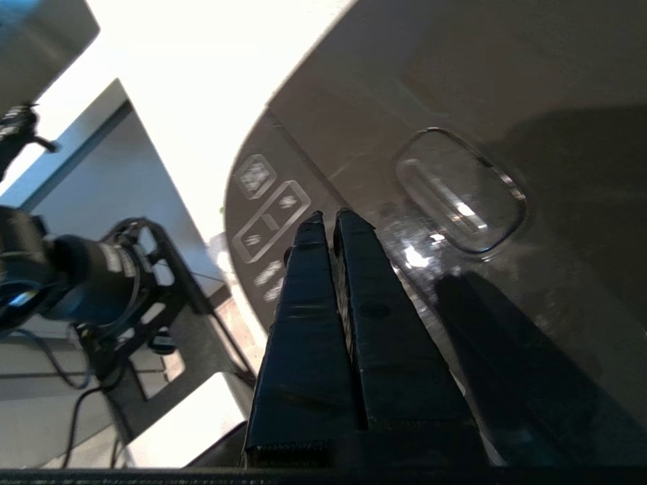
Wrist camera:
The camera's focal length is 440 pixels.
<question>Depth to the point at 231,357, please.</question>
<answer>I'd say 0.427 m.</answer>
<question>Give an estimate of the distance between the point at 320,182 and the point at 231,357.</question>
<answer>About 0.268 m.</answer>
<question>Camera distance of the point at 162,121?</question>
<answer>I'd say 0.540 m.</answer>
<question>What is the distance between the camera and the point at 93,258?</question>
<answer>Around 0.424 m.</answer>
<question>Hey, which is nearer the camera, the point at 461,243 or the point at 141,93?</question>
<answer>Should be the point at 461,243.</answer>
